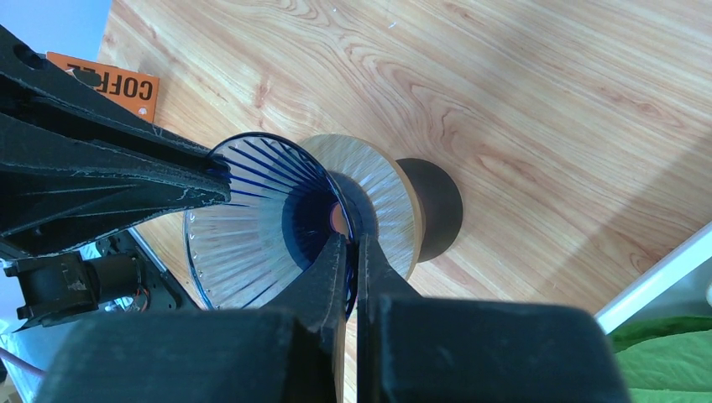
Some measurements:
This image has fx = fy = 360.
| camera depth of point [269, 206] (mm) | 180 |
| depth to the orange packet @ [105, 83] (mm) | 422 |
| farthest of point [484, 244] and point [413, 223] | point [484, 244] |
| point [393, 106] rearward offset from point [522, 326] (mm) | 291 |
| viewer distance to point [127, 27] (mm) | 503 |
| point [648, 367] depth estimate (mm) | 199 |
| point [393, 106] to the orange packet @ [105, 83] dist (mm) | 347 |
